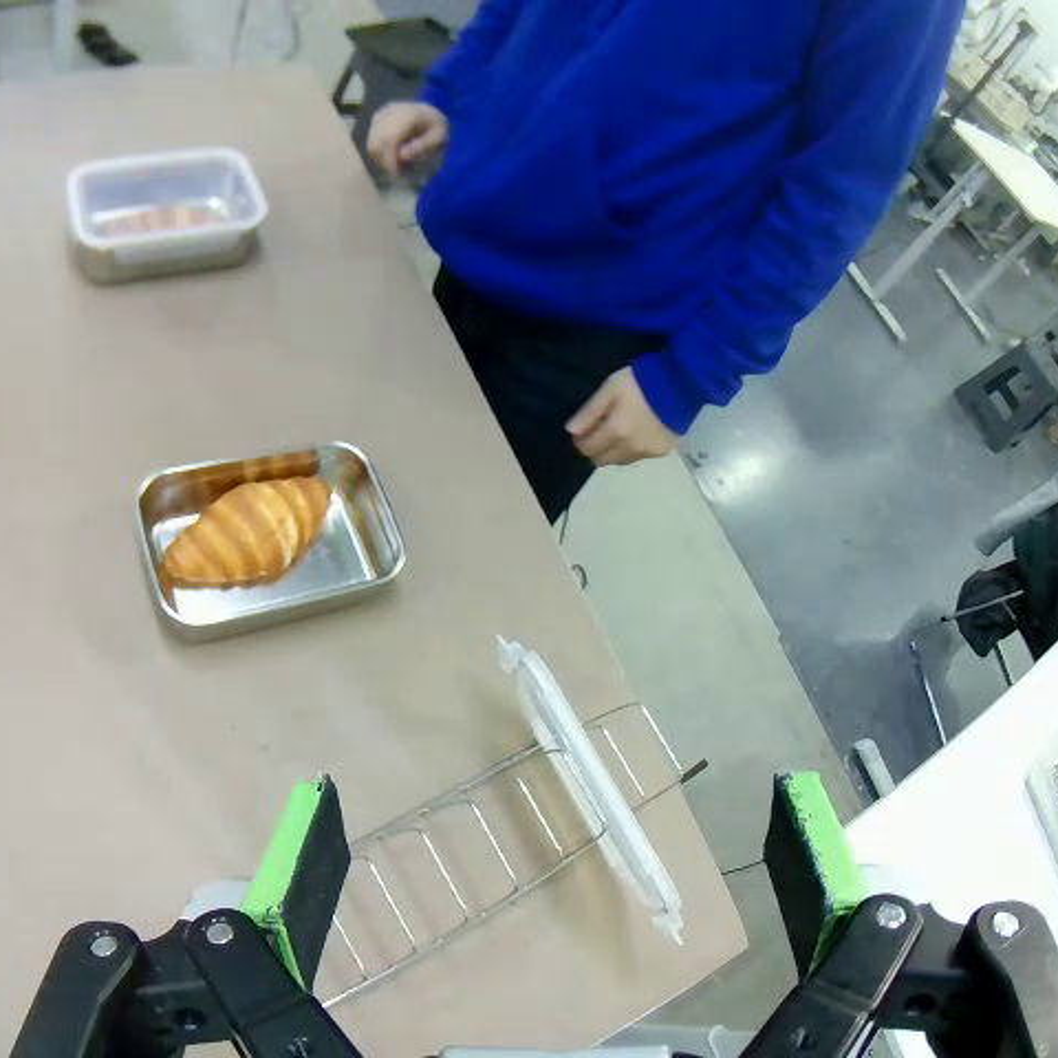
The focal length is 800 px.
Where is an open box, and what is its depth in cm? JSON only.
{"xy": [360, 563], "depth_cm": 63.6}
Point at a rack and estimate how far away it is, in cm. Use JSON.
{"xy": [503, 849], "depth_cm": 56.3}
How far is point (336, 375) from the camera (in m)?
0.718
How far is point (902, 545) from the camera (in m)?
2.354
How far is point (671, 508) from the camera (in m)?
2.057
